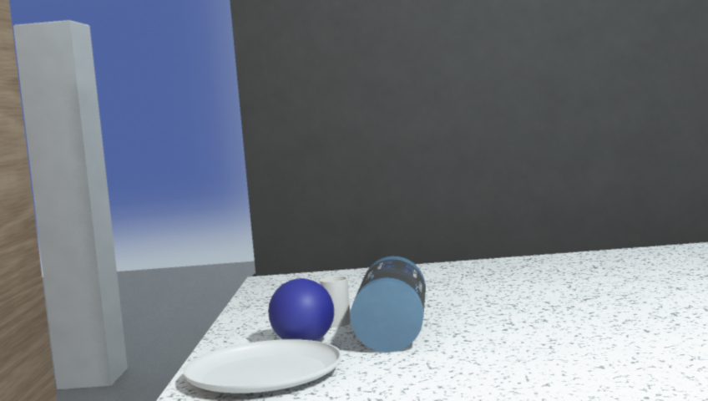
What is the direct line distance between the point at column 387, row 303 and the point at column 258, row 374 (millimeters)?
138 mm

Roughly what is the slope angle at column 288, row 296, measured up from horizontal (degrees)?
51 degrees

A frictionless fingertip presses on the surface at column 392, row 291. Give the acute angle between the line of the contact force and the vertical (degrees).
90 degrees

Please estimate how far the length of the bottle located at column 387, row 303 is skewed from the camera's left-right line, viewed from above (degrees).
84 degrees

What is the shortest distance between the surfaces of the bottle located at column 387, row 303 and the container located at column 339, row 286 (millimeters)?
14 mm

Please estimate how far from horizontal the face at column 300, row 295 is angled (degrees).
48 degrees

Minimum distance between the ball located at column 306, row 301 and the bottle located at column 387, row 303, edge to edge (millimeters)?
21 mm

